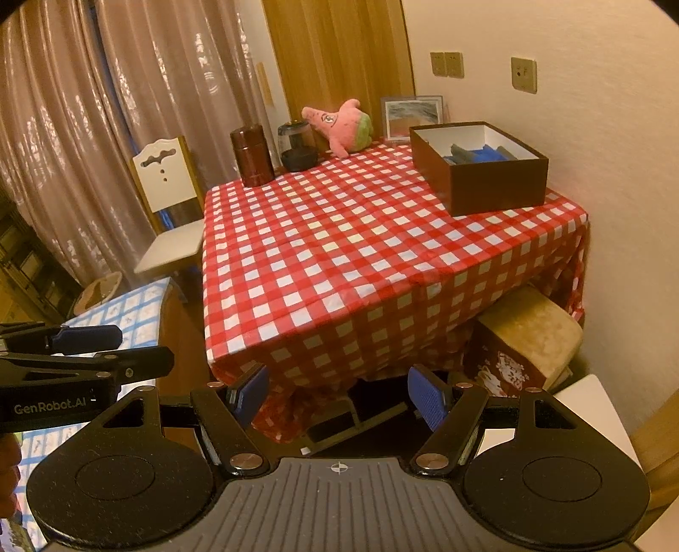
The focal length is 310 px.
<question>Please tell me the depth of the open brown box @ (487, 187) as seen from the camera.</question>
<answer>571 mm.</answer>
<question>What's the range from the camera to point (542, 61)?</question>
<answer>466 mm.</answer>
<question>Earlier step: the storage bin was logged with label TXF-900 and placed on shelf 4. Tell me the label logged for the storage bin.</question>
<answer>TXF-900</answer>
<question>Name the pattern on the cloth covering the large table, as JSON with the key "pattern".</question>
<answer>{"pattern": "checked"}</answer>
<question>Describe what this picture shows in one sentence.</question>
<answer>Seen from above a black gripper, a table with a red and white checked cloth holds a pink plush toy, two dark containers, a framed picture and an open brown box, with a chair and curtains behind it to the left.</answer>
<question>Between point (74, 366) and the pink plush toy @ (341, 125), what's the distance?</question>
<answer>1029 mm.</answer>
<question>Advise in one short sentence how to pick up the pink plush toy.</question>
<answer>Grip its soft body gently and lift it straight up, clear of the things beside it.</answer>
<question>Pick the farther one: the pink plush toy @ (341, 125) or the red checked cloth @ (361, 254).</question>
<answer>The pink plush toy.</answer>
